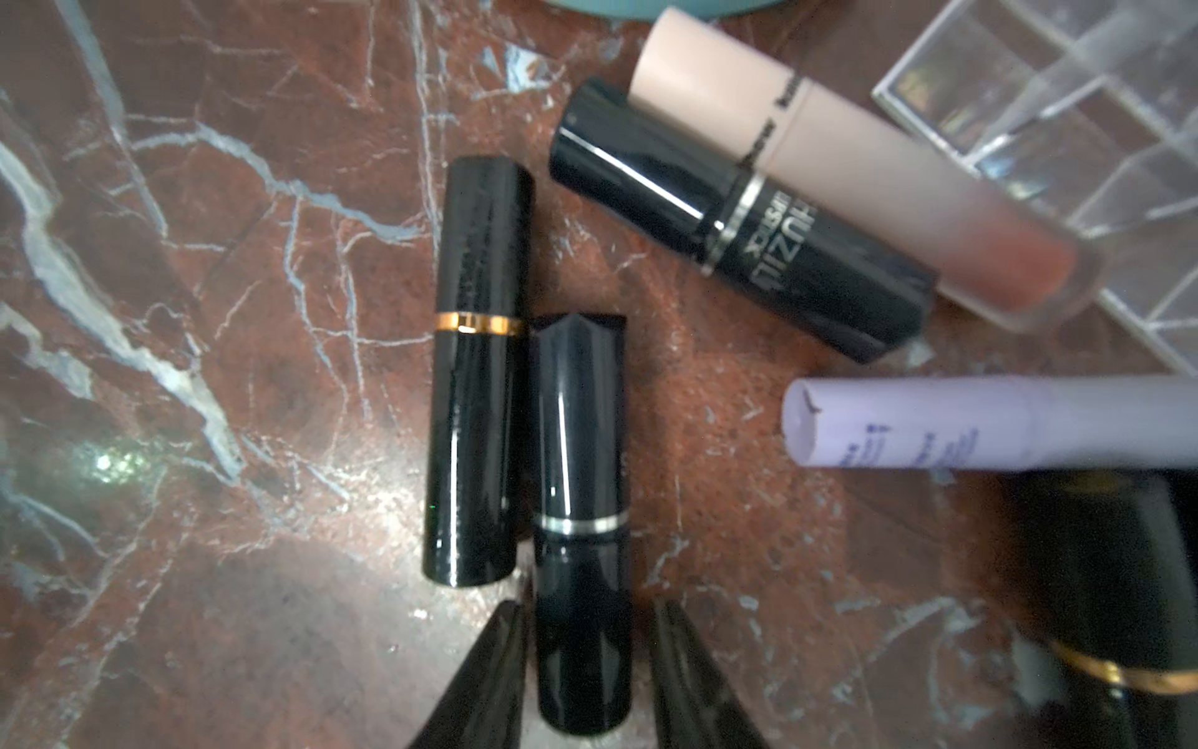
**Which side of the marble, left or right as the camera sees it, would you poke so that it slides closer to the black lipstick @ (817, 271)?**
left

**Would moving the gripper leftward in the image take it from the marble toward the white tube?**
no

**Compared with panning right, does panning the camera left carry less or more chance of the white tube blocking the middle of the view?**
less

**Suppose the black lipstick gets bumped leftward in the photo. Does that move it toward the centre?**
yes

